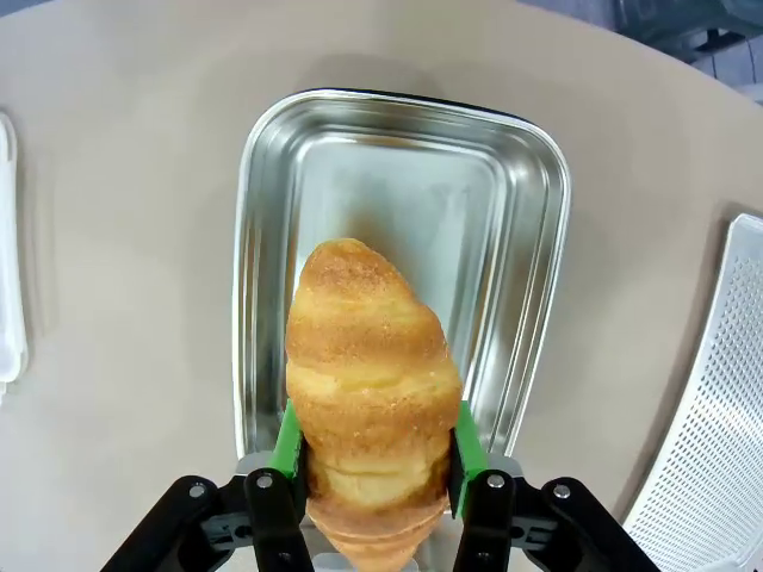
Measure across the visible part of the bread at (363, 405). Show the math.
Real size ≈ 4.6 cm
Opposite edges: (293, 405), (458, 405)
Apparent size = 458 - 293 = 165 px
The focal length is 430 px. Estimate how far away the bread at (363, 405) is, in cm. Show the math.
Distance = focal length × real size / apparent size = 430 × 4.6 / 165 = 12.0 cm
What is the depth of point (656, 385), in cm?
24.7
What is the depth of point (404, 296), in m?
0.118
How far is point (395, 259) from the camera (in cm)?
21.5
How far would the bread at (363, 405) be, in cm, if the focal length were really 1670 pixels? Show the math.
Distance = focal length × real size / apparent size = 1670 × 4.6 / 165 = 46.6 cm
